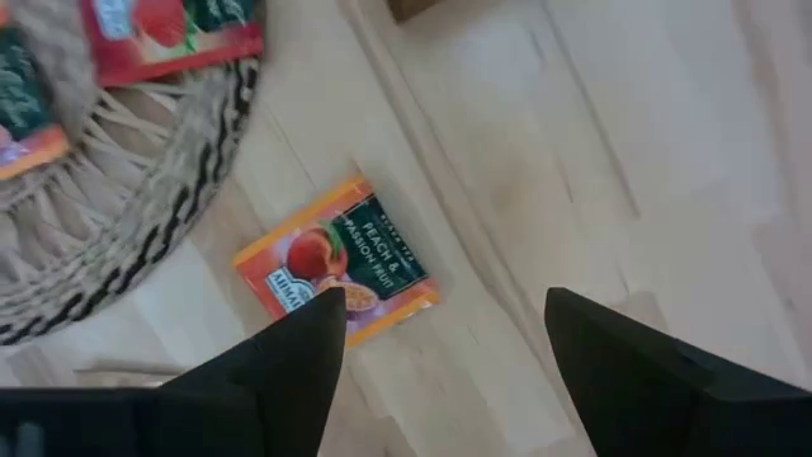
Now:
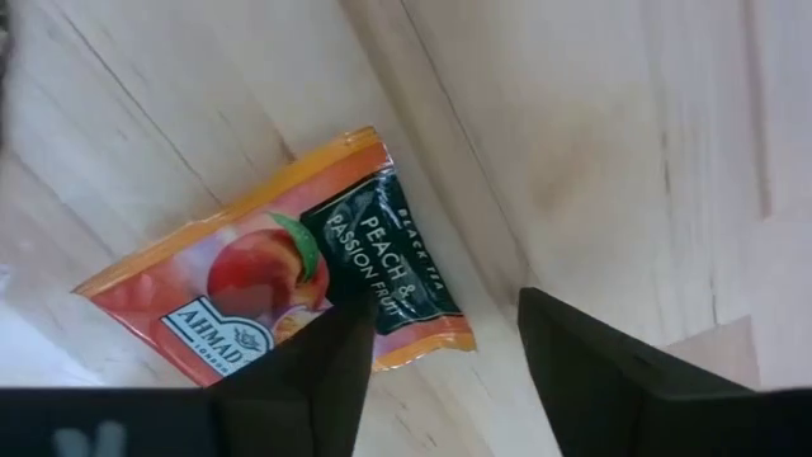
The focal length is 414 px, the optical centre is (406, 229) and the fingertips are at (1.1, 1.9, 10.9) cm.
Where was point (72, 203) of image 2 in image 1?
[254, 204]
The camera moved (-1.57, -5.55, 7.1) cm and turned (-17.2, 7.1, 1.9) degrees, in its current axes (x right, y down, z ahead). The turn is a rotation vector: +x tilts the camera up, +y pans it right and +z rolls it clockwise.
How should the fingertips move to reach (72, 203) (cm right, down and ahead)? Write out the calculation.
In image 1: (254, 204)
Lens distortion: small
Without the rotation = (254, 204) rotated by (17.2, -7.1, -1.9) degrees = (176, 74)
Disparity in y = 74 - 203 = -129 px
Pixels from centre = 74 - 229 = -155 px
Depth = (focal length × move down - pixels from centre × move ahead) / disparity = (414 × (-5.55) - (-155) × 7.1) / (-129) = (-2297.7 - (-1100.5)) / (-129) = -1197.2 / (-129) = 9.3 cm
Right of the camera = (x - centre x) × depth / focal length = (72 - 406) × 9.3 / 414 = -7.5 cm
Down from the camera = (y - centre y) × depth / focal length = (203 - 229) × 9.3 / 414 = -0.6 cm
From the fingertips = (right, down, depth) - fingertips = (-7.5, -0.6, 9.3) - (1.1, 1.9, 10.9) = (-8.6, -2.5, -1.6) cm
Between the fingers? no
